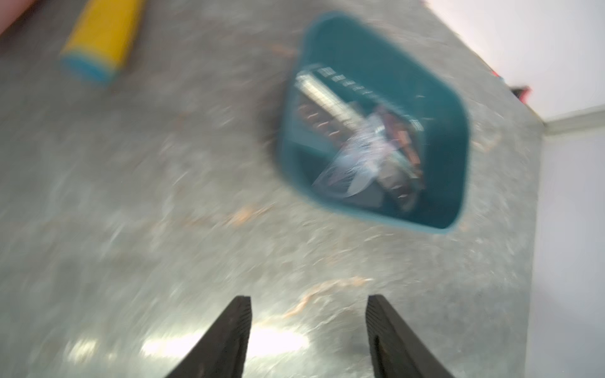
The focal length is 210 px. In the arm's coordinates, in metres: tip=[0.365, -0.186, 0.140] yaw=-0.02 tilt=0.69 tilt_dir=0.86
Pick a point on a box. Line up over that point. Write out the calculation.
Box: pixel (360, 42)
Spot straight below the gripper: (244, 246)
Gap right in the picture ≈ 0.098 m
Gap up in the picture ≈ 0.188 m
Picture right, in the arm's axes = (cos(yaw), sin(yaw)) = (cos(-0.02), sin(-0.02)) = (1.000, -0.020)
Picture up, in the arm's axes = (-sin(yaw), cos(yaw)) = (0.020, 1.000)
Move = gap right × picture right + gap up × picture up = 0.098 × (1.000, -0.020) + 0.188 × (0.020, 1.000) = (0.102, 0.186) m
Target = tip + move = (0.365, -0.186) + (0.102, 0.186) = (0.467, 0.000) m
Distance to move = √(0.102² + 0.186²) = 0.212 m
Lined up to begin with (within 0.02 m)? 0.212 ≥ 0.02, so no
